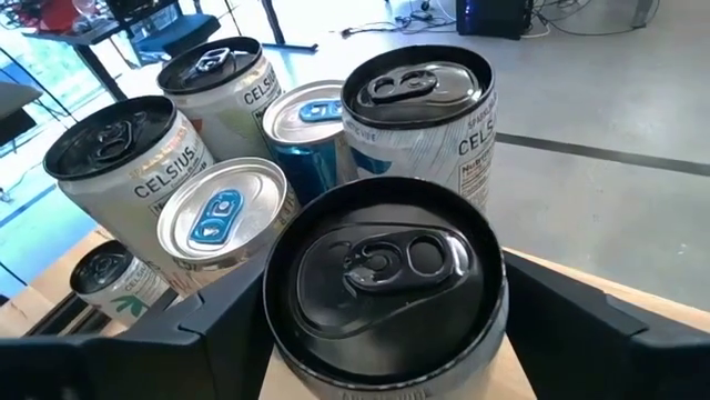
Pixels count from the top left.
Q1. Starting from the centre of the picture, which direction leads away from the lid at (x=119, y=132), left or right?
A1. Right

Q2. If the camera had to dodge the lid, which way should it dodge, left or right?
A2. Right

